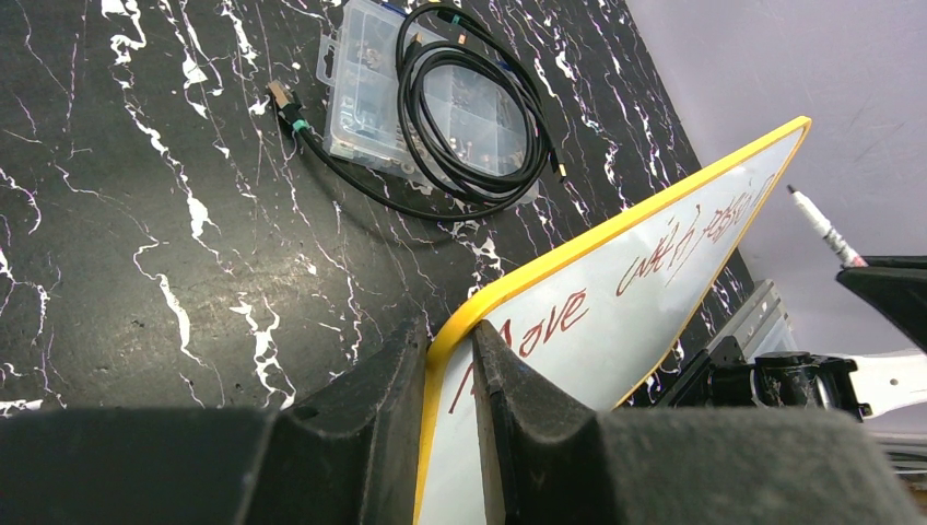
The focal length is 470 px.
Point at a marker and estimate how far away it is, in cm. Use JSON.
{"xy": [851, 261], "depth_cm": 33.3}
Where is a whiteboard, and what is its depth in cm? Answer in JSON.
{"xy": [590, 311], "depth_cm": 22.0}
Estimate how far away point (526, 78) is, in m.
0.466
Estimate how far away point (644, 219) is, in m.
0.200
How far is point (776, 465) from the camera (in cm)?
3.1
